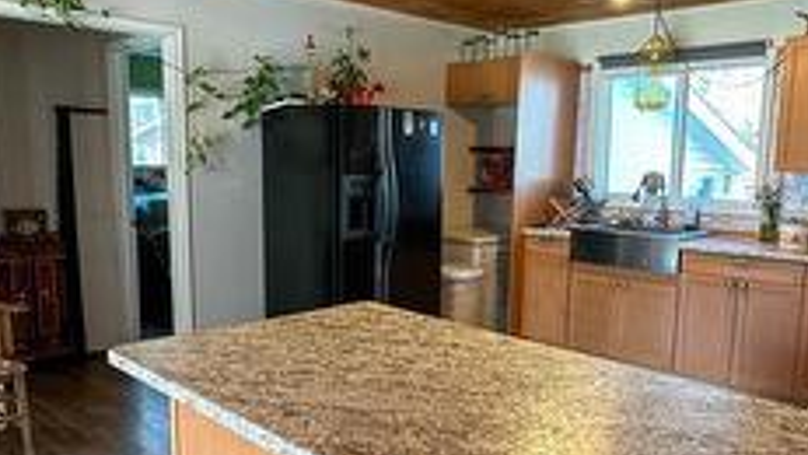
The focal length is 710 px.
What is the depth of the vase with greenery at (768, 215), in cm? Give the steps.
Opposite edges: (769, 180), (769, 243)
Actual size ≈ 36.8 cm
Size in the image = 243 − 180 = 63 px
Depth = focal length × actual size / size in the image = 710 × 36.8 / 63 = 414.7 cm
